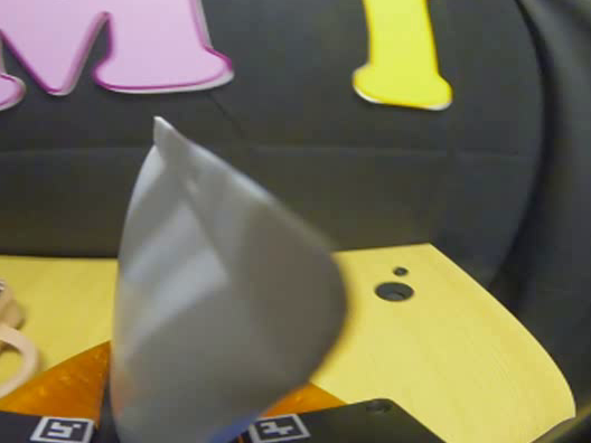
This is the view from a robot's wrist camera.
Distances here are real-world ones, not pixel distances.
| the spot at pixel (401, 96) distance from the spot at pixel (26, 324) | 607 mm |
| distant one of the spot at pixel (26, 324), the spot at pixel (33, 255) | the spot at pixel (33, 255) |
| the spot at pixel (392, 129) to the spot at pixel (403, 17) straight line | 188 mm |
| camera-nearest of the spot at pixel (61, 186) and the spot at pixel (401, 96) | the spot at pixel (61, 186) |
